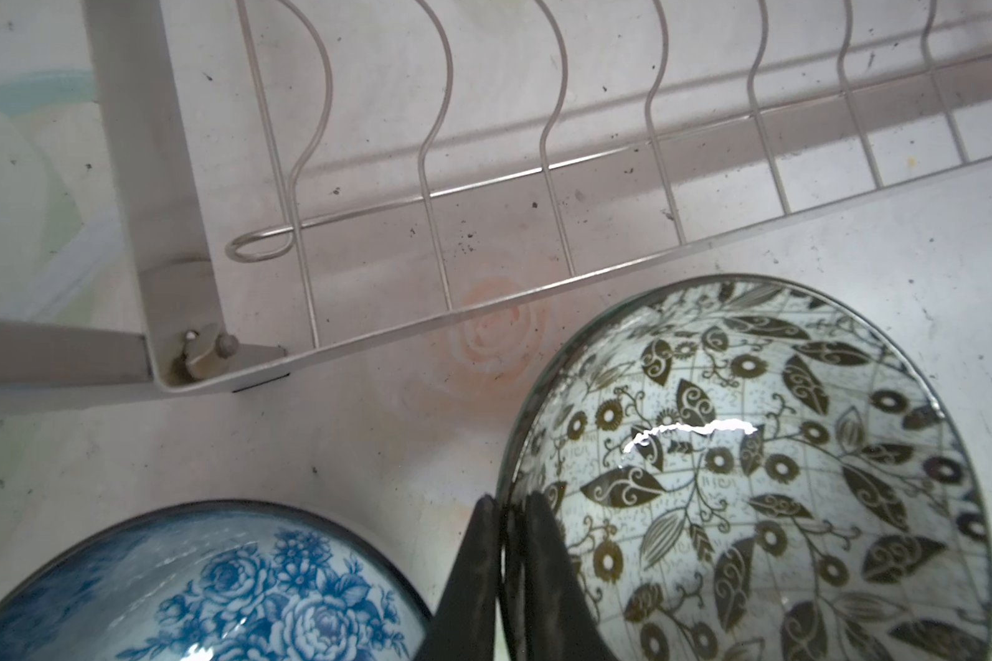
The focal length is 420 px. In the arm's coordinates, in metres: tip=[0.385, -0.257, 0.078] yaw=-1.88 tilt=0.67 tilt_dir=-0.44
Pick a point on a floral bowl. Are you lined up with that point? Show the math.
Floral bowl: pixel (734, 443)
Where the gripper would land if lowered straight down: (510, 525)
Offset right in the picture: about 0.079 m
Offset up in the picture: about 0.009 m
Picture right, in the arm's axes = (cos(yaw), sin(yaw)) = (cos(-1.88), sin(-1.88)) = (-0.304, -0.953)
Picture up, in the arm's axes = (-sin(yaw), cos(yaw)) = (0.953, -0.304)
Move = offset right * picture right + offset up * picture up = 0.079 * (-0.304, -0.953) + 0.009 * (0.953, -0.304) = (-0.015, -0.078) m
Target = tip + move = (0.385, -0.257) + (-0.015, -0.078) = (0.370, -0.335) m
Distance to move = sqrt((-0.015)^2 + (-0.078)^2) = 0.079 m
Lined up (within 0.02 m)? 0.079 >= 0.02, so no
